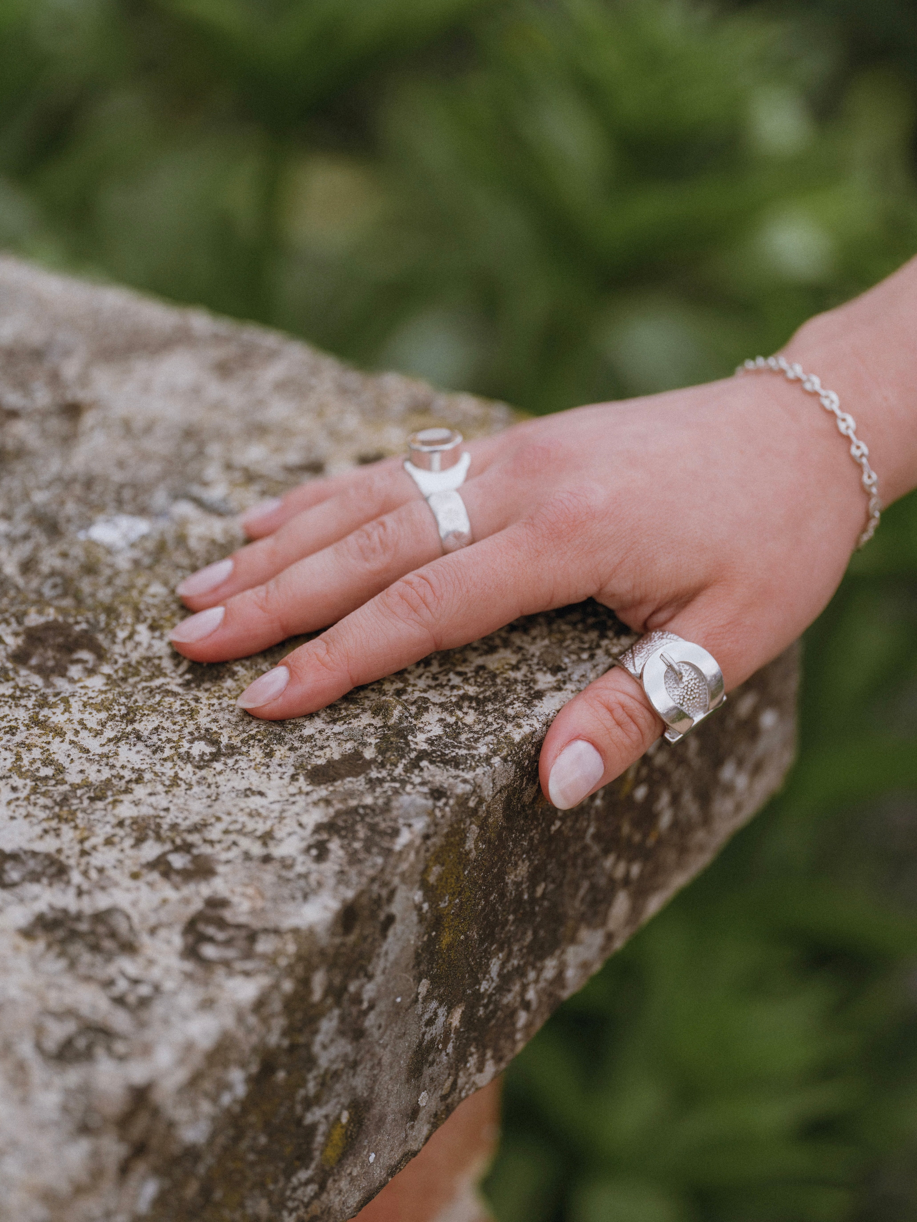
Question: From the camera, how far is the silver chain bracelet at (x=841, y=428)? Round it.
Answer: 35 cm

